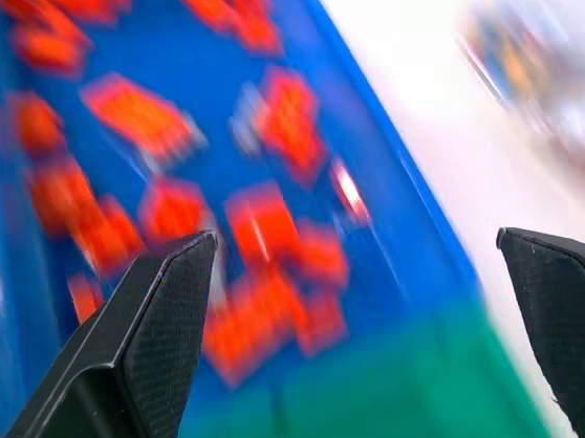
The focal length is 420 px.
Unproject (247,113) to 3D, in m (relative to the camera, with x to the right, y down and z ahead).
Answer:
(-0.030, -0.072, 0.283)

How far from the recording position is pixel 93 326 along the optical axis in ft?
0.206

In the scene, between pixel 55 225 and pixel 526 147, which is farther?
pixel 526 147

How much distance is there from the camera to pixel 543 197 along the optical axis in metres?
0.326

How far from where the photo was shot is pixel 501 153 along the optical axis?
0.340 meters

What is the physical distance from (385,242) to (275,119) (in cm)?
11.3

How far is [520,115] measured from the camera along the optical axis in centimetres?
37.3

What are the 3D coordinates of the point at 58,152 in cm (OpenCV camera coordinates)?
(-13.1, -3.7, 23.0)

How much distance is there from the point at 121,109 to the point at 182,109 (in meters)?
0.038

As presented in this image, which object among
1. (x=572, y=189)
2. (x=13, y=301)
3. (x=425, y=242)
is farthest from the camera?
(x=572, y=189)

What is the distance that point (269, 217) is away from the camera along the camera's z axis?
0.798ft

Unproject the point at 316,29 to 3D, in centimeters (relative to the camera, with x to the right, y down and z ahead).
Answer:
(1.8, -14.2, 30.7)

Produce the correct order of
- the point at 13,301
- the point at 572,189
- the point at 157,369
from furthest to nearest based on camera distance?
the point at 572,189 > the point at 13,301 > the point at 157,369

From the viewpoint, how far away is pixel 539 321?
87 mm

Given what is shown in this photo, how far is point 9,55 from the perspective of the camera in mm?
245

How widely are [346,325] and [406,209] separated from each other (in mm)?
85

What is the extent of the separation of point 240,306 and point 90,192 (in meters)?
0.102

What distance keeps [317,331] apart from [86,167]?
6.17 inches

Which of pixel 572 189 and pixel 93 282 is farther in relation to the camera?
pixel 572 189

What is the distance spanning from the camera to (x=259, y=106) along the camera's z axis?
288 millimetres

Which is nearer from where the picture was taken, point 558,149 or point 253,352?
point 253,352

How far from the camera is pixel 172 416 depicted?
0.236 feet

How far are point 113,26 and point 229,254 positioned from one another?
189mm
